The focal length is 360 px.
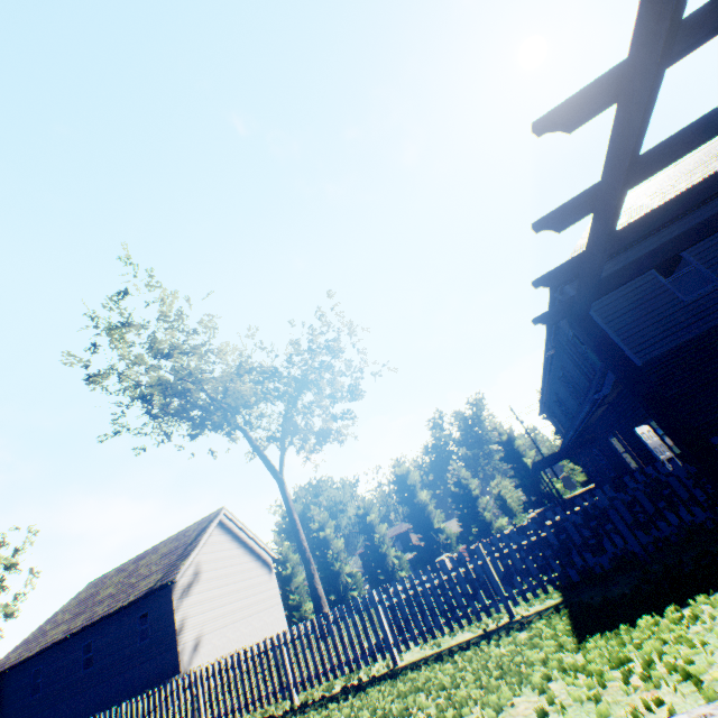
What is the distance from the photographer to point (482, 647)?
6070mm

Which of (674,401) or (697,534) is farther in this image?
(674,401)

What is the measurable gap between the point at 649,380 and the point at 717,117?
2.01 metres

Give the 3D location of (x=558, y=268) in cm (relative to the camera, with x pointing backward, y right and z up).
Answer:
(-316, 176, 80)

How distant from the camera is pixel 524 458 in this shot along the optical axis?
32875mm

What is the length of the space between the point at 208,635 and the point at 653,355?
27.9 meters

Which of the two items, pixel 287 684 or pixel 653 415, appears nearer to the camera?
pixel 653 415

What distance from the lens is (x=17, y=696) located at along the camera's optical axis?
79.9 feet

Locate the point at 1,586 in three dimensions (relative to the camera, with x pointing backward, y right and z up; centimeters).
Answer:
(-3188, -3173, -2017)

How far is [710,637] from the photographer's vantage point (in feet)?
11.3

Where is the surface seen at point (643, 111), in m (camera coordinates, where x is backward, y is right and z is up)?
(-1.66, 1.31, 1.14)

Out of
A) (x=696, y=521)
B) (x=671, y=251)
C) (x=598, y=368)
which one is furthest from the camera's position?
(x=598, y=368)

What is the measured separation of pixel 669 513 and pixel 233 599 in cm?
2796

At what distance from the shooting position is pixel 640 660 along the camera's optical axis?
12.0 ft

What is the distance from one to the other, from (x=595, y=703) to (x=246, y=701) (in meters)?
8.63

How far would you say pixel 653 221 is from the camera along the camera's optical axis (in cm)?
297

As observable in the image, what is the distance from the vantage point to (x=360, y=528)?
123 ft

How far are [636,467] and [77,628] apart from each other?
113 ft

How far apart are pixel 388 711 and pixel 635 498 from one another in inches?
314

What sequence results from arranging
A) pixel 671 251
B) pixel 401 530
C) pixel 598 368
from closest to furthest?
pixel 671 251 → pixel 598 368 → pixel 401 530

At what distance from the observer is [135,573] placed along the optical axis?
2691 centimetres

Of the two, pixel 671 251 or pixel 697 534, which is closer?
pixel 671 251

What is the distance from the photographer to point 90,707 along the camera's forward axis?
71.5ft
